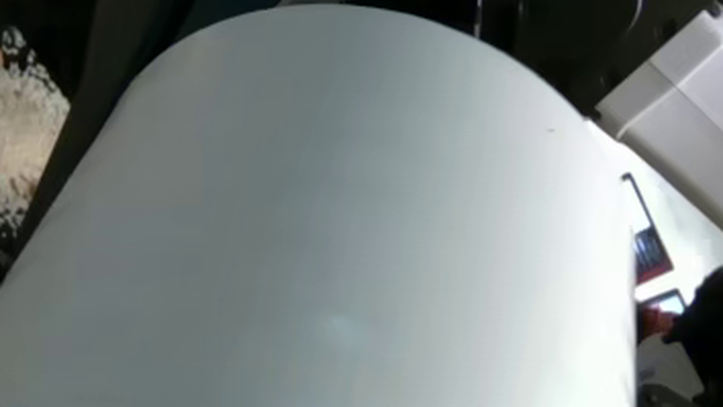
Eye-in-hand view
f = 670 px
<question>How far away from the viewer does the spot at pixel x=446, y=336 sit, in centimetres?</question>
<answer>6.4 centimetres</answer>
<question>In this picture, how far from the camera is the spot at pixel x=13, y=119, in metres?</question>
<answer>0.486 metres</answer>
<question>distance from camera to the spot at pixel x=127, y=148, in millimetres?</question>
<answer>84 millimetres</answer>
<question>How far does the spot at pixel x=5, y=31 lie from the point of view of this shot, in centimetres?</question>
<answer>52.1 centimetres</answer>
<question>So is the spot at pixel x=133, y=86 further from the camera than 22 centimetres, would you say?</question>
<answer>No</answer>
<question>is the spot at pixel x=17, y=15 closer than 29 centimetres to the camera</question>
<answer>No</answer>
